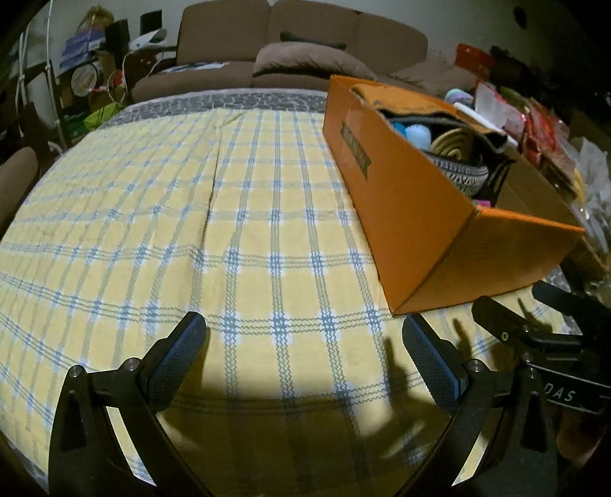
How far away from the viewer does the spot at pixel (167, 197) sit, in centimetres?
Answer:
18.6
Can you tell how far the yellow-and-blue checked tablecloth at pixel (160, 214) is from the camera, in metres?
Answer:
0.171
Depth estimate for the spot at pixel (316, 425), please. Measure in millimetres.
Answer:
96
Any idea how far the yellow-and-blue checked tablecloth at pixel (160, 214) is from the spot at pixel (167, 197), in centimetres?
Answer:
2.4
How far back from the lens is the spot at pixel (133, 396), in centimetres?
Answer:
4.7
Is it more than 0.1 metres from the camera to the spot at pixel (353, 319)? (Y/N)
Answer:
Y
